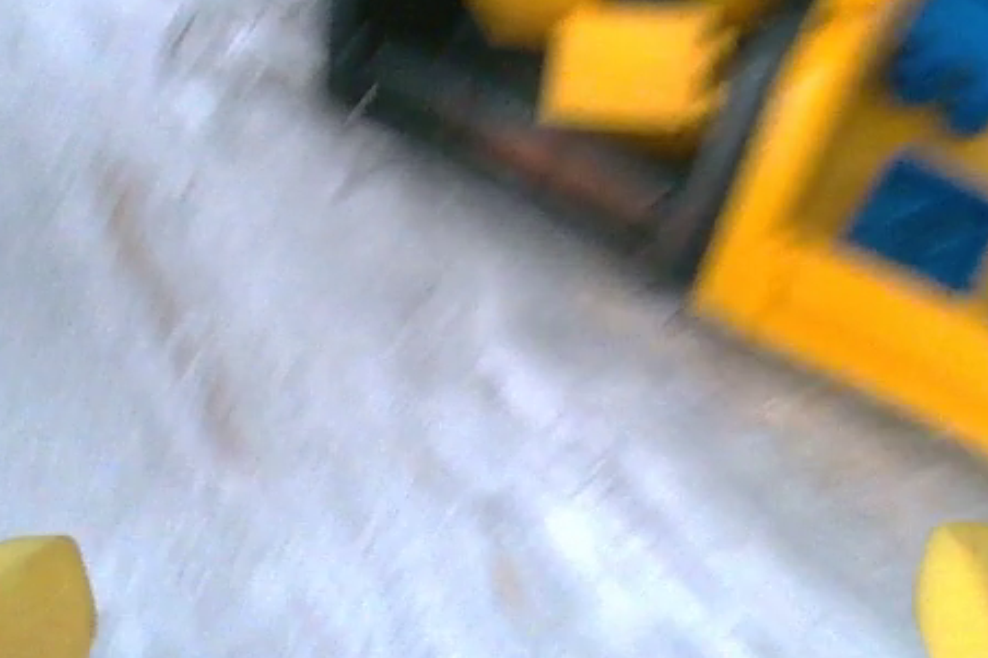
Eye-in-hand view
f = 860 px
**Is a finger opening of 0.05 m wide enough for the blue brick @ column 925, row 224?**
Yes

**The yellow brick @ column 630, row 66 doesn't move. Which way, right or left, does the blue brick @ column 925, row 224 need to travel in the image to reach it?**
left

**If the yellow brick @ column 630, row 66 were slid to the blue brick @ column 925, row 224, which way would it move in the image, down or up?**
down

